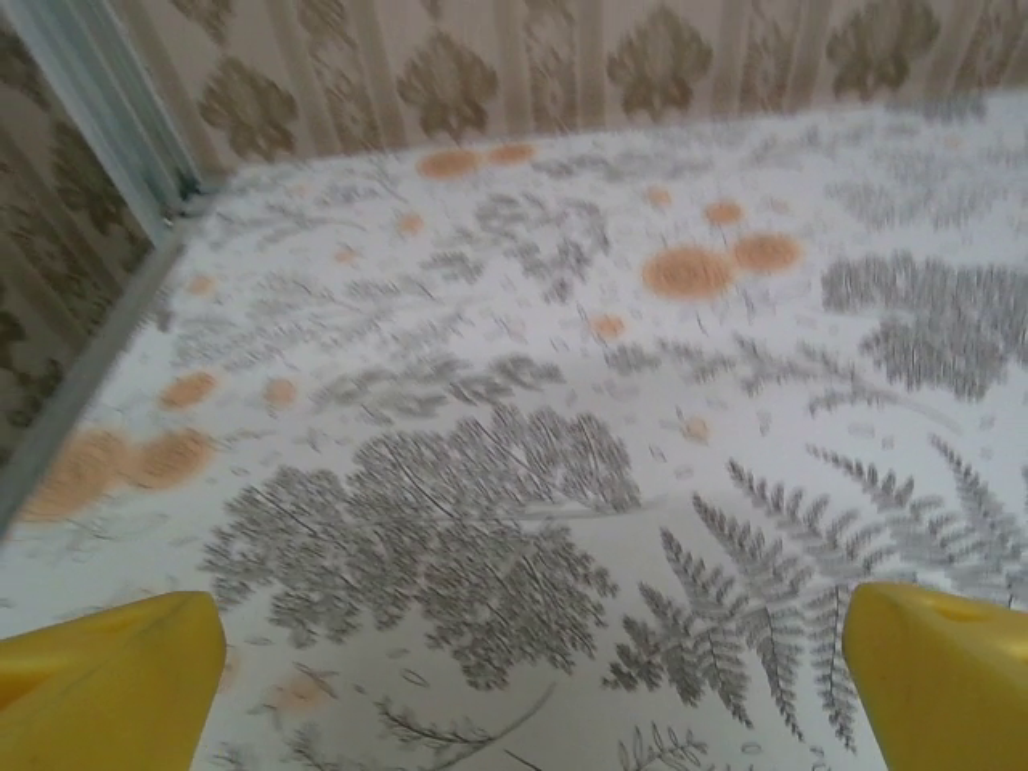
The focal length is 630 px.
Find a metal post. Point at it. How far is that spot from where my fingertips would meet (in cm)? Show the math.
Where the fingertips would meet: at (531, 615), depth ≈ 9.4 cm
Metal post: at (97, 97), depth ≈ 39.7 cm
Ahead = object depth - fingertip depth = 39.7 - 9.4 = 30.3 cm
Right of the fingertips ≈ -27.2 cm
Down from the fingertips ≈ -22.0 cm
Distance = √(ahead² + right² + down²) = √(30.3² + (-27.2)² + (-22.0)²) = 46.3 cm
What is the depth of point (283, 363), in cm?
28.7
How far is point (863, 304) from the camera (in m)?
0.27
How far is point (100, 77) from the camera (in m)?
0.39
